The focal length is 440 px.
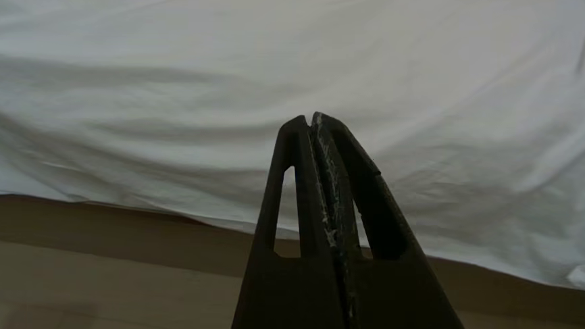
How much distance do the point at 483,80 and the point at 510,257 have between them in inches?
8.02

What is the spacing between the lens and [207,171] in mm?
457

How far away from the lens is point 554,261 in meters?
0.475

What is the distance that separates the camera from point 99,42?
45.5cm

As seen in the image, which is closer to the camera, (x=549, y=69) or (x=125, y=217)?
(x=549, y=69)

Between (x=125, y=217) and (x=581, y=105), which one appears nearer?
(x=581, y=105)

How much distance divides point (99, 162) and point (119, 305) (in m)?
0.509

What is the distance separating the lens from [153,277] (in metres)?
0.930

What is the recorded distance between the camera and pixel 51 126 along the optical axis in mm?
463

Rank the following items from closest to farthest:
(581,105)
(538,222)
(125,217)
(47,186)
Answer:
1. (581,105)
2. (538,222)
3. (47,186)
4. (125,217)

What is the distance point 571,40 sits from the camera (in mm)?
448

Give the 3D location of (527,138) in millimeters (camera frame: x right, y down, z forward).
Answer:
(218, -24, 404)

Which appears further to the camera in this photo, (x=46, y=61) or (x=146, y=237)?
(x=146, y=237)

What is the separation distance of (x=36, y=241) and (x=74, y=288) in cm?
15.3

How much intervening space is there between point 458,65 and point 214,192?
291 millimetres

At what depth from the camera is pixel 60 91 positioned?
0.453 metres

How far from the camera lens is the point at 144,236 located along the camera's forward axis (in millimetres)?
934

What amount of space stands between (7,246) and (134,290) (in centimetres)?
32.6

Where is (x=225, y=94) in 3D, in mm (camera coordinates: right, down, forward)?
(-67, -70, 433)

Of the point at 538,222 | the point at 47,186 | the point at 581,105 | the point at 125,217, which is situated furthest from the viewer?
the point at 125,217

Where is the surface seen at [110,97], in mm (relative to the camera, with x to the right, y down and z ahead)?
(-187, -69, 446)

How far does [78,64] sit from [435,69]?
14.23 inches

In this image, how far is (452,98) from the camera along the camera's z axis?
419 mm
